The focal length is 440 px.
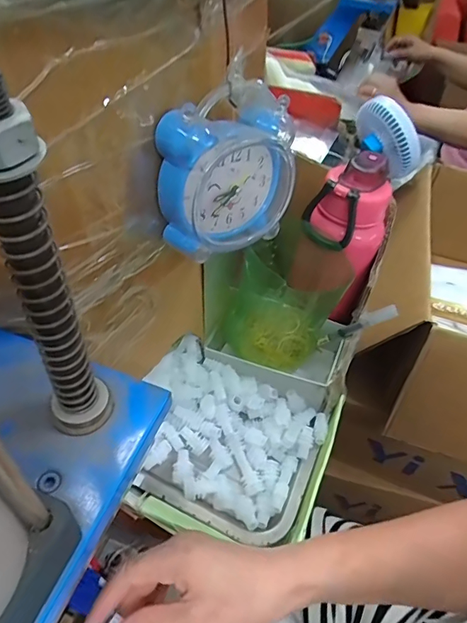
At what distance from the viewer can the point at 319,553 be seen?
30.1 centimetres

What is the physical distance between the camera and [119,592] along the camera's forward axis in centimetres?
29.1

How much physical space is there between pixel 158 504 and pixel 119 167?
0.974 ft

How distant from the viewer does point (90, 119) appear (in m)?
0.231

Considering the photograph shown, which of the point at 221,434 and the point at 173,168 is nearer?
the point at 173,168

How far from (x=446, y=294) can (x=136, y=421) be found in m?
0.722

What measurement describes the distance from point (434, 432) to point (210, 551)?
0.555 m

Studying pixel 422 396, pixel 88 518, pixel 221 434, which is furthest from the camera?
pixel 422 396

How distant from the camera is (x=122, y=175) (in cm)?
26.8

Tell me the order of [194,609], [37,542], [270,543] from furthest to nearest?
[270,543] → [194,609] → [37,542]

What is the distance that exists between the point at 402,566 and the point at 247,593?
11.7cm

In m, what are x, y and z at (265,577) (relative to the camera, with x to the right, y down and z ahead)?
(0.021, 0.172, 0.285)

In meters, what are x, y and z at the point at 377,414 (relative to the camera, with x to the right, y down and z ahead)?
(0.253, 0.181, 0.775)

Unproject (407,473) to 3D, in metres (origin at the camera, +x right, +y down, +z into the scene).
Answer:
(0.335, 0.312, 0.850)

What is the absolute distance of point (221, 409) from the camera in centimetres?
47.2

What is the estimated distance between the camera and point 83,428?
0.764ft

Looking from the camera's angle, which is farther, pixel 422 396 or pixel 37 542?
pixel 422 396

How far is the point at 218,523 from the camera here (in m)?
0.404

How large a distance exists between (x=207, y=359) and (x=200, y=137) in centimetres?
28.0

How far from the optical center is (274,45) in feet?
4.025

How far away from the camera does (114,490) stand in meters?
0.214

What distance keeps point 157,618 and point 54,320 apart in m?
0.215

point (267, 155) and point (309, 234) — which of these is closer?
point (267, 155)
